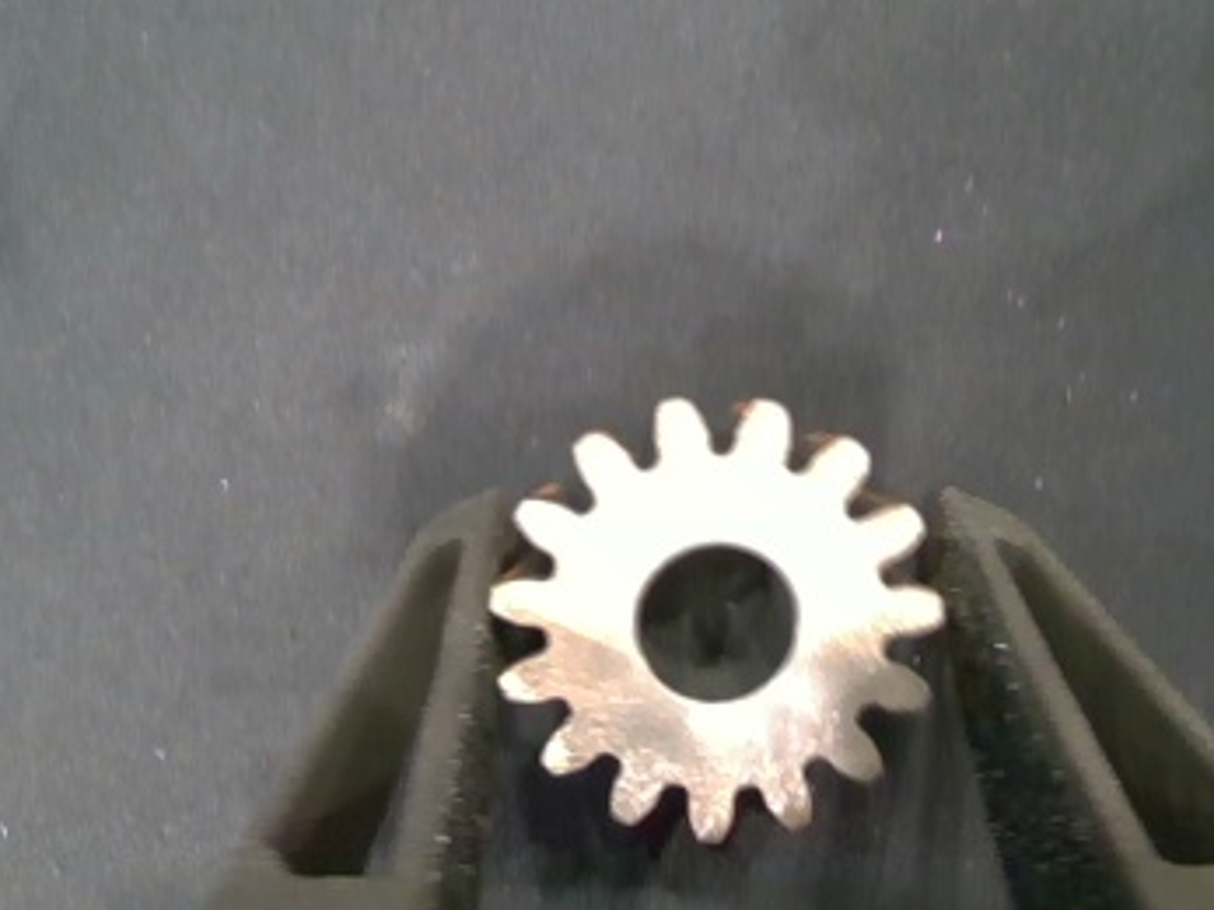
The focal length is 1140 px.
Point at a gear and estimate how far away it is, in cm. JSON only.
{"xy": [718, 502], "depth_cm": 10.9}
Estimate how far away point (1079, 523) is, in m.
0.127
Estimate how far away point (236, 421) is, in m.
0.129
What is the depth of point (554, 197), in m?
0.125
